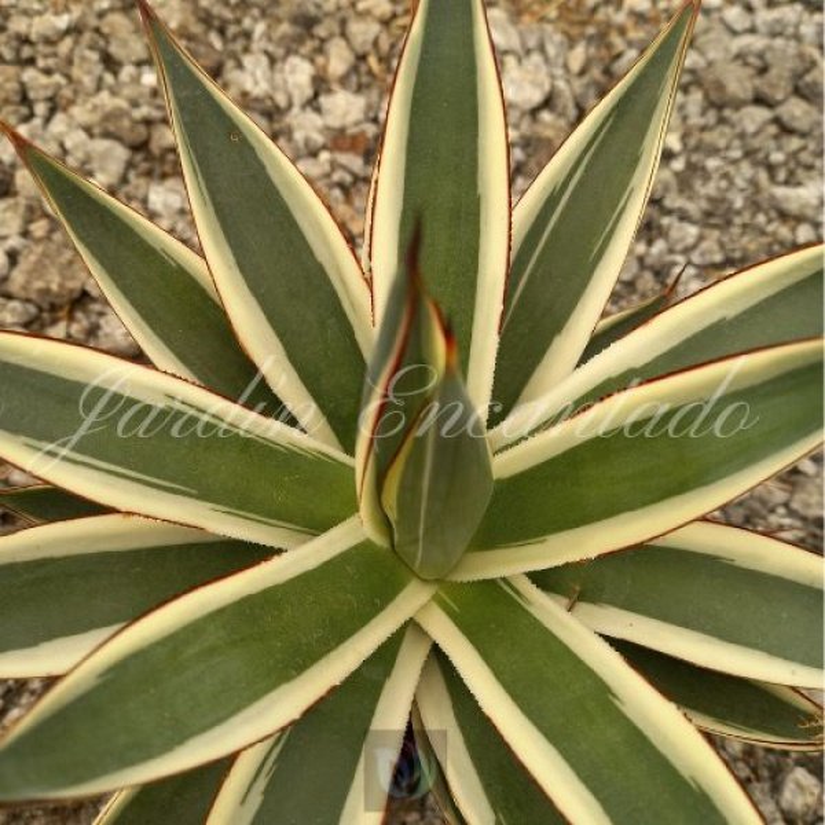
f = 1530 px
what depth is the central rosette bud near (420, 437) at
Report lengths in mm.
511 millimeters
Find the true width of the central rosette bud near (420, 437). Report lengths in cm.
4.3 centimeters
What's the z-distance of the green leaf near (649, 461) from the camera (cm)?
55.1 centimeters
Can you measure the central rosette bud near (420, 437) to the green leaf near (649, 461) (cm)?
9.2 centimeters
